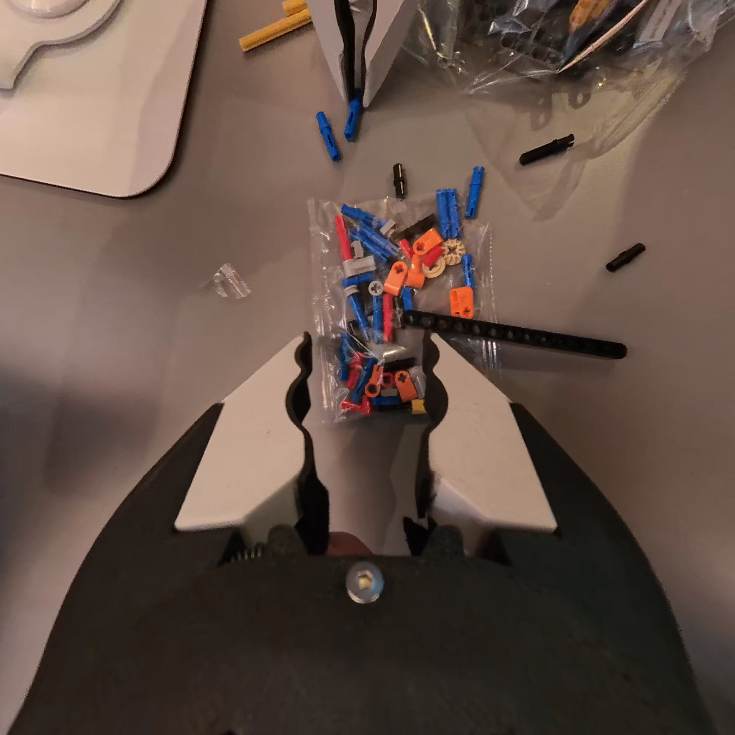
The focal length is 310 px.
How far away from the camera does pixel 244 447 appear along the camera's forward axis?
0.078 meters

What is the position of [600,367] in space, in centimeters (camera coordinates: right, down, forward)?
(11.2, 0.0, 14.9)

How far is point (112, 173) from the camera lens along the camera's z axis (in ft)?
0.547

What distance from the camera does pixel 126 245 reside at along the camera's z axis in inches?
6.66

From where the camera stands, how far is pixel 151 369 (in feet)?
0.551

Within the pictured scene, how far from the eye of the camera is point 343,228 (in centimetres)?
15.5

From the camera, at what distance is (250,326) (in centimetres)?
16.4

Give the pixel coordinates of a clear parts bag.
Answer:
(397, 286)

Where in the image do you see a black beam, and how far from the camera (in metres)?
[517,332], 0.142 metres

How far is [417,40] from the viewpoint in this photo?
0.507 ft

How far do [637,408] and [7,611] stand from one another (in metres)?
0.354

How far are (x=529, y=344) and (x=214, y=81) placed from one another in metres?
0.213

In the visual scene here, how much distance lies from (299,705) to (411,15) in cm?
20.3

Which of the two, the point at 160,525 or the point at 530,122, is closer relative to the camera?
the point at 160,525

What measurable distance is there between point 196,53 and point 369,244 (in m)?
0.143

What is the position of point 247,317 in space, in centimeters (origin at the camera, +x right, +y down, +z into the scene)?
(-6.4, -2.6, 16.4)

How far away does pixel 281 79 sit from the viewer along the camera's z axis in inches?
6.38

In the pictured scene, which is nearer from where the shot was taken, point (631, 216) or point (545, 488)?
point (545, 488)

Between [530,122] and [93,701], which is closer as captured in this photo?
[93,701]
